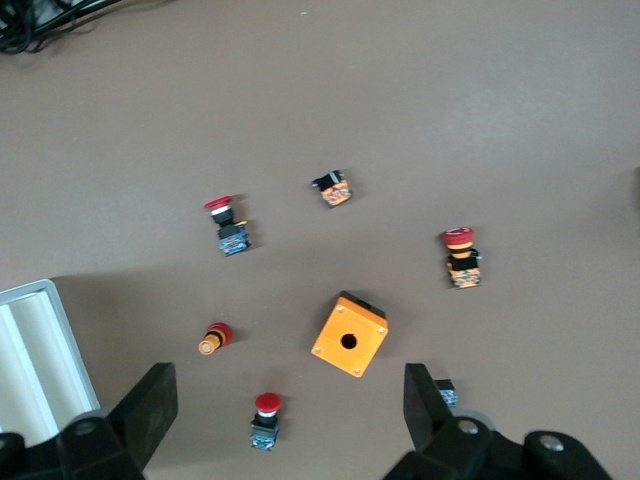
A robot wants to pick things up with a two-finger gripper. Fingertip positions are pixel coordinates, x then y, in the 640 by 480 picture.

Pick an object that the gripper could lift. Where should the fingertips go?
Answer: [[318, 198], [351, 175]]

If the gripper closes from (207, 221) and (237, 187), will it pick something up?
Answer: Yes

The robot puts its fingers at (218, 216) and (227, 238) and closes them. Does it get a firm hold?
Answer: No

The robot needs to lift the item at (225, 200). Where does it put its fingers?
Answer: [[217, 195], [233, 256]]

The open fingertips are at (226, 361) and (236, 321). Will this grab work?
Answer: No

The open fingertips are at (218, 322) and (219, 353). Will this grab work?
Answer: Yes

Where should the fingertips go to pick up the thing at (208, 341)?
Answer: [[212, 359], [218, 315]]

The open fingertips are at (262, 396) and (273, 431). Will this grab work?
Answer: No

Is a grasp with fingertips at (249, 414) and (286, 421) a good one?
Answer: Yes

